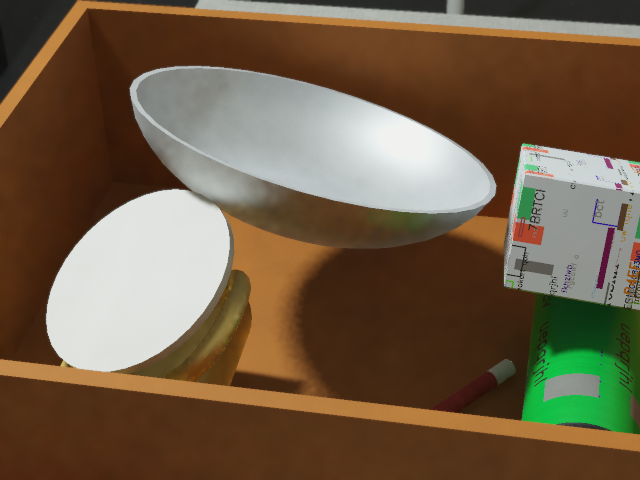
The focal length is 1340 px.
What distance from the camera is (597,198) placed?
0.575 metres

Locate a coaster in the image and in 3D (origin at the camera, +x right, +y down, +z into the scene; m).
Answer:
(140, 282), at (-0.078, 0.018, 0.578)

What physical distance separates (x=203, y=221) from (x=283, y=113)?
0.482 feet

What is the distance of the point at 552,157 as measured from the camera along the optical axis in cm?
62.5

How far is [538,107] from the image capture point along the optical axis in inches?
28.50

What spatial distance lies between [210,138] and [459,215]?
0.153 meters

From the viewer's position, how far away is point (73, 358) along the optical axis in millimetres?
570

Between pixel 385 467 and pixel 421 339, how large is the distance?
20.2cm

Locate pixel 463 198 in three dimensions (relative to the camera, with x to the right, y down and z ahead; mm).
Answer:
(70, -20, 654)

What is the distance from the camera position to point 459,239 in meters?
0.757

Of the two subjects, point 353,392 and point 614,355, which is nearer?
point 614,355

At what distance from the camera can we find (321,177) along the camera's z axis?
2.276ft

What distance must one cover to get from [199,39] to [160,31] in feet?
0.073

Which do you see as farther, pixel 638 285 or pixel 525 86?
pixel 525 86

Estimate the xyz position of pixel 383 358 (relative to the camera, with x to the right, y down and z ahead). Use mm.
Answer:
(32, 60, 678)

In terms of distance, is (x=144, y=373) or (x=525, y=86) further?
(x=525, y=86)

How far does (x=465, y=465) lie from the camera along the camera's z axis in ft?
1.585

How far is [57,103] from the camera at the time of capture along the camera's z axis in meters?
0.713
